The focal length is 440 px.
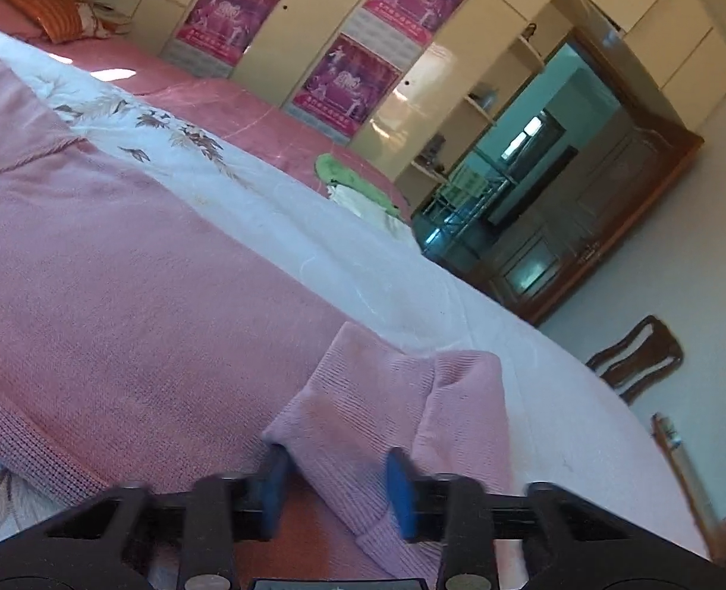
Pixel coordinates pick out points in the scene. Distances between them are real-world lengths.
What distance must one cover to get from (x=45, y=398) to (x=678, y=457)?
6.090 ft

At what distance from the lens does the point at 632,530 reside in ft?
0.208

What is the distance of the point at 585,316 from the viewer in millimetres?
2508

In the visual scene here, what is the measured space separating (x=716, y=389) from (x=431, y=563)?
2099 millimetres

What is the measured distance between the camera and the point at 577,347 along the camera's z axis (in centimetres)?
244.9

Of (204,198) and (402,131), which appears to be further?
(402,131)

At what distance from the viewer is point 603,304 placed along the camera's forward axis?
7.920ft

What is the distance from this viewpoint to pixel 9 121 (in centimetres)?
15.8

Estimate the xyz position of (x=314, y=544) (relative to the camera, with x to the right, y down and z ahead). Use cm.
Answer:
(-1.3, 6.8, 10.7)

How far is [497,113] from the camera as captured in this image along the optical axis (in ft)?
8.531

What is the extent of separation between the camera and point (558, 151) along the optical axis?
335.1 cm

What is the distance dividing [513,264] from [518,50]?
1690 mm

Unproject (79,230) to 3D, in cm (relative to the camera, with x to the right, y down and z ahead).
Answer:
(-9.6, -2.5, 12.9)

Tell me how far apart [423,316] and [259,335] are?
14.8 cm

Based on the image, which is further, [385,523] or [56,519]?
[385,523]

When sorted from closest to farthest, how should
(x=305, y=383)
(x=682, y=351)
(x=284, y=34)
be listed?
(x=305, y=383)
(x=682, y=351)
(x=284, y=34)

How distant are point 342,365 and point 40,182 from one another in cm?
13.7

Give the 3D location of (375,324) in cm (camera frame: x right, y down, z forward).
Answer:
(0.6, 1.5, 23.0)

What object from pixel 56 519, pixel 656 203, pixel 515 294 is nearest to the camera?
pixel 56 519

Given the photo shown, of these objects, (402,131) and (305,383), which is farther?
(402,131)

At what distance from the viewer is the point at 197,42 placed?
1973 mm

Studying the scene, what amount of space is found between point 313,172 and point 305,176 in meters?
0.073

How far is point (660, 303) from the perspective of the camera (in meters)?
2.017
